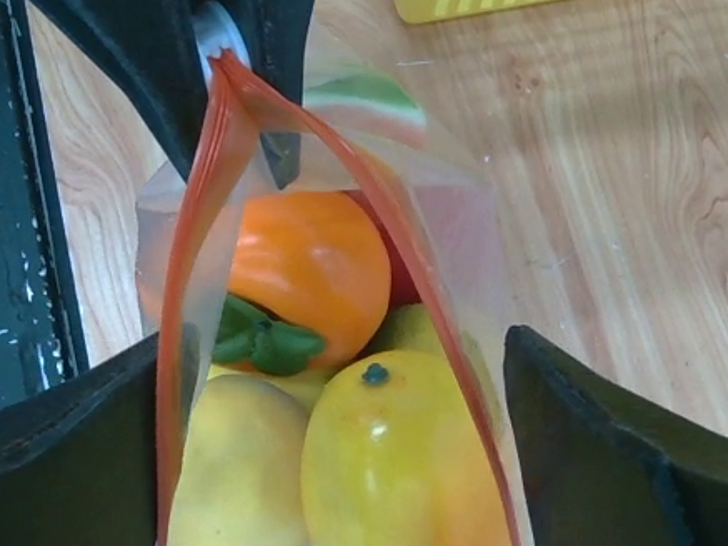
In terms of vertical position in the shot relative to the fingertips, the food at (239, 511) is further down.
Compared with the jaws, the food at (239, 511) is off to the left.
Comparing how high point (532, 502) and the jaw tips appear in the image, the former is lower.
